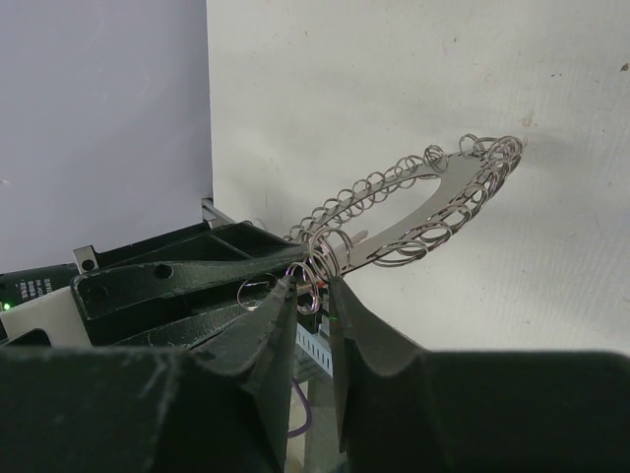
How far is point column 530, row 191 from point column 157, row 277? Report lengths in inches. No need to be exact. about 9 inches
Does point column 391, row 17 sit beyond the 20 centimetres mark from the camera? yes
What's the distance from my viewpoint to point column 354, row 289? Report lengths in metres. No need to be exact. about 0.42 metres
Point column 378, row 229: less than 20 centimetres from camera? no
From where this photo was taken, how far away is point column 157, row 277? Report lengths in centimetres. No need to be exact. about 19 centimetres
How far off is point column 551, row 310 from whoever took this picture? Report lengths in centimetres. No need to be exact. about 25 centimetres
